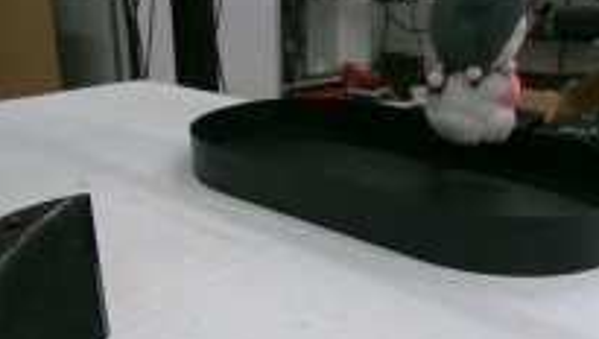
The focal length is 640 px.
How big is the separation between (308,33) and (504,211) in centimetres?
302.7

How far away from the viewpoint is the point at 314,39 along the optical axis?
130.65 inches

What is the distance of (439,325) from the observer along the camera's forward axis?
0.801 ft

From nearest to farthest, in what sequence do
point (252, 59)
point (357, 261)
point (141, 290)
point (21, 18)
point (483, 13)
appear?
1. point (141, 290)
2. point (357, 261)
3. point (483, 13)
4. point (21, 18)
5. point (252, 59)

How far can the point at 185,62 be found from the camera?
1.459m

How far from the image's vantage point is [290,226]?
34.2 centimetres

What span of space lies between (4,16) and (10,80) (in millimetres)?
187

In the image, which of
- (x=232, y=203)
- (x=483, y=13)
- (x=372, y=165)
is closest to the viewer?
(x=483, y=13)

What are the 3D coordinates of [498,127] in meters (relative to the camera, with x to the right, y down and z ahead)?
(0.119, -0.025, 0.373)

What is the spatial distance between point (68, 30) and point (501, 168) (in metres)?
2.212

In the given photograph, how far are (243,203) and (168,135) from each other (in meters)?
0.179

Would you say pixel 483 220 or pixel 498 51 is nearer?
pixel 483 220

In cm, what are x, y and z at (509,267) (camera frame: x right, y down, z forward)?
(9.5, 4.4, 28.0)

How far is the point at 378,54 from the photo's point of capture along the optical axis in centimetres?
347.9

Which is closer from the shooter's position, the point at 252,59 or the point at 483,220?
the point at 483,220

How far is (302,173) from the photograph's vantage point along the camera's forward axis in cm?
33.9

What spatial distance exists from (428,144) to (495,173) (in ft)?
0.179

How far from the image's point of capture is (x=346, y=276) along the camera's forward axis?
28.7 cm

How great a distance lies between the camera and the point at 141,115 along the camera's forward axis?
1.974 feet

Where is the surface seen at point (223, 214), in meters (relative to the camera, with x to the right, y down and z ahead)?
(-0.042, 0.026, 0.360)

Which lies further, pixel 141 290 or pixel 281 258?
pixel 281 258

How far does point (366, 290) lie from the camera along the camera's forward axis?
0.895ft

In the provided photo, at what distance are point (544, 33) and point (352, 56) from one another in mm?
962
